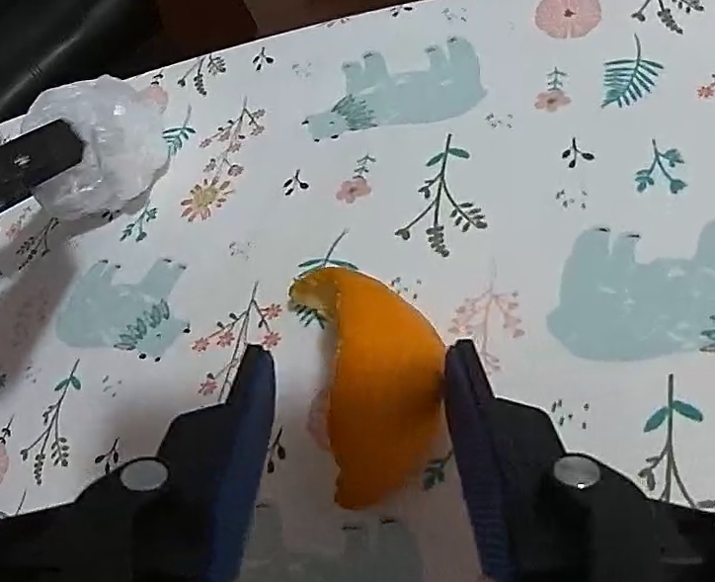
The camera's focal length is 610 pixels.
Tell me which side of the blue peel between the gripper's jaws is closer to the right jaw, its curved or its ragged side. The peel is orange, not blue; its curved side.
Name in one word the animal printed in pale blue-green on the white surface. Bear
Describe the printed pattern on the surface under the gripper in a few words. Pale teal bears, flowers and leafy sprigs
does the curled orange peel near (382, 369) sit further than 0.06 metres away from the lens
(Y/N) Y.
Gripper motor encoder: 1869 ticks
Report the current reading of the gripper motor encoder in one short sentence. The gripper motor encoder reads 1869 ticks.
